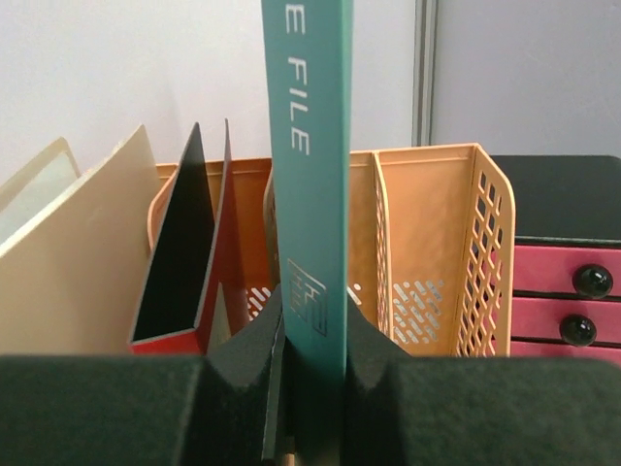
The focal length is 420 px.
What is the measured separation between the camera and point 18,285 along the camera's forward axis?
18.7 centimetres

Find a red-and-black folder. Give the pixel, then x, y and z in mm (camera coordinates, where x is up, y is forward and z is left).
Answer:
[184,262], at (-14, 204, 61)

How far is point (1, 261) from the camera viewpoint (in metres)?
0.18

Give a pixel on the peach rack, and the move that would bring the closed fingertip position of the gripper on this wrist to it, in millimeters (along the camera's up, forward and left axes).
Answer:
(433, 243), offset (11, 222, -108)

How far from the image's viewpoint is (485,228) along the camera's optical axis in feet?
1.03

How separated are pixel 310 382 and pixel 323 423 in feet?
0.03

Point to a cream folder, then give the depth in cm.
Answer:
[35,282], 19.6 cm

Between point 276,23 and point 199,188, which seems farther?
point 199,188

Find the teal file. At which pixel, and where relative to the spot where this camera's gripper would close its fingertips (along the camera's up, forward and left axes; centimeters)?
(309,194), offset (2.7, -7.2, 0.2)

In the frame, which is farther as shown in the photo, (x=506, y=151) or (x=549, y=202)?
(x=506, y=151)

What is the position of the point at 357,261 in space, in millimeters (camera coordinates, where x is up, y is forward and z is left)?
(-27, 386, -44)

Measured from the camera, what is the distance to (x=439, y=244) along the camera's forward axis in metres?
0.37

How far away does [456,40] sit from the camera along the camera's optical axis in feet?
2.16

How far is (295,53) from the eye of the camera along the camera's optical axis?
0.07m

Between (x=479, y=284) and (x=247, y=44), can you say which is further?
(x=247, y=44)

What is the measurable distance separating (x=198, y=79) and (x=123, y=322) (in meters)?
0.28

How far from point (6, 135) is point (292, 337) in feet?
1.15

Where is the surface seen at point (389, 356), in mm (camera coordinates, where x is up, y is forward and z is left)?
(-24, 82, -16)

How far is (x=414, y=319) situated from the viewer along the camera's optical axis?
0.42 meters

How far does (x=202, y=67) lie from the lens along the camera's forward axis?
0.43 m

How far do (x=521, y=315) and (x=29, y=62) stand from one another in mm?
481
